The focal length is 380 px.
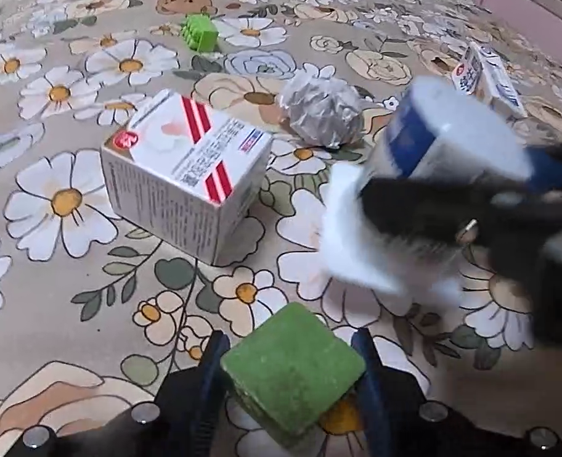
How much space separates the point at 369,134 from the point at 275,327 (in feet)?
0.599

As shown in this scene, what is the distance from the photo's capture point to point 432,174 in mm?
100

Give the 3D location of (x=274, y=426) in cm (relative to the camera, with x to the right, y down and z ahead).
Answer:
(-0.2, 5.3, 9.2)

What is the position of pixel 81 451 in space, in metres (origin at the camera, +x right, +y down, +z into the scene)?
(-0.045, 0.048, 0.064)

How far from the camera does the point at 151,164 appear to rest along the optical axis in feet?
0.422

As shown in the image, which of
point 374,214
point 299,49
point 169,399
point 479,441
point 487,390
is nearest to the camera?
point 479,441

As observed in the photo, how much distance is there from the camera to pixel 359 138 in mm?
224

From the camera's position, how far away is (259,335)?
99 mm

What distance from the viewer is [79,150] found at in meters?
0.187

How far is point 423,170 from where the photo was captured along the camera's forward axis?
102 mm

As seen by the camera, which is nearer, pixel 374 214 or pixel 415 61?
pixel 374 214

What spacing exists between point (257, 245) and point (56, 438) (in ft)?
0.391

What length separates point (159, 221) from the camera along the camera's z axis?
150 mm

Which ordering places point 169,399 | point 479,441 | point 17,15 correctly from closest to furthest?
point 479,441, point 169,399, point 17,15

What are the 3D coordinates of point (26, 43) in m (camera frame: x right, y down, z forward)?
(-0.262, -0.193, 0.289)

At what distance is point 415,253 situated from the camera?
0.123 metres

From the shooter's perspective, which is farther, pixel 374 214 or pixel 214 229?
pixel 214 229

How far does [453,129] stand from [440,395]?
0.105 m

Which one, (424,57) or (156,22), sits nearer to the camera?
(156,22)

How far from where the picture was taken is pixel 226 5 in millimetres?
393

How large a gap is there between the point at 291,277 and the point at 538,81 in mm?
554

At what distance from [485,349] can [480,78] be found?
23.5cm

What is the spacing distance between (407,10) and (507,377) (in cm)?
59.8
